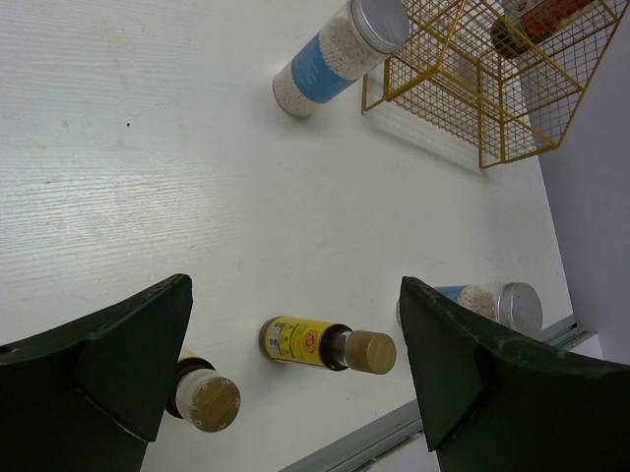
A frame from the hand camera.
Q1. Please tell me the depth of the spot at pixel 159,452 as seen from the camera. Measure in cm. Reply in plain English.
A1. In camera coordinates, the spot at pixel 159,452 has a depth of 31.7 centimeters.

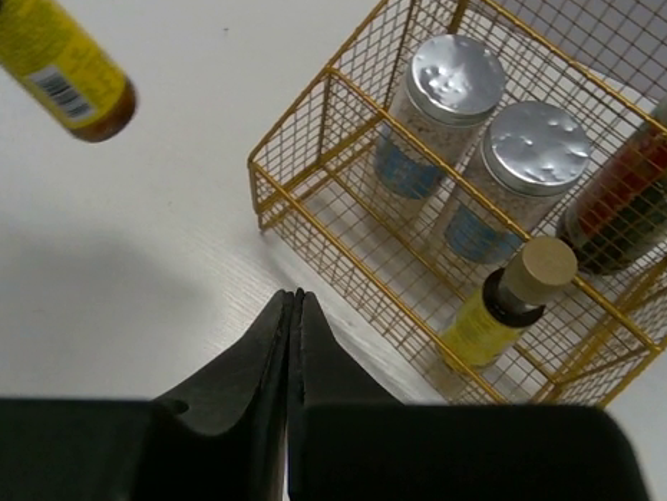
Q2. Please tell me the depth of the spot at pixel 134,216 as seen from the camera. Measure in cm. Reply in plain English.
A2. In camera coordinates, the spot at pixel 134,216 has a depth of 48.0 centimeters.

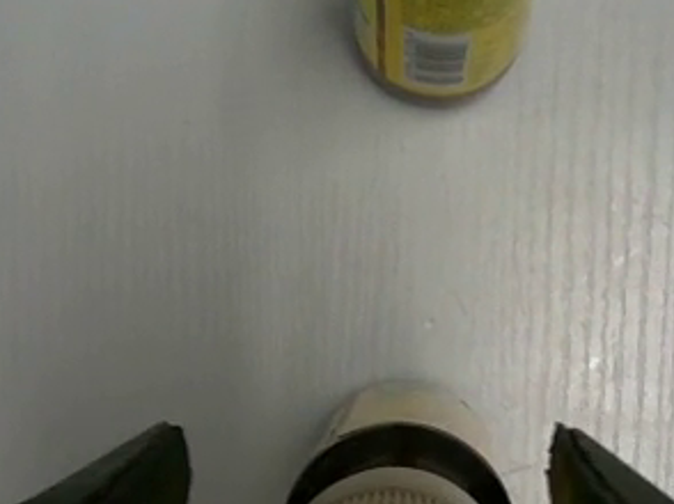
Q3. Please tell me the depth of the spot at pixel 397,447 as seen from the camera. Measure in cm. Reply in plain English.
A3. In camera coordinates, the spot at pixel 397,447 has a depth of 13.2 centimeters.

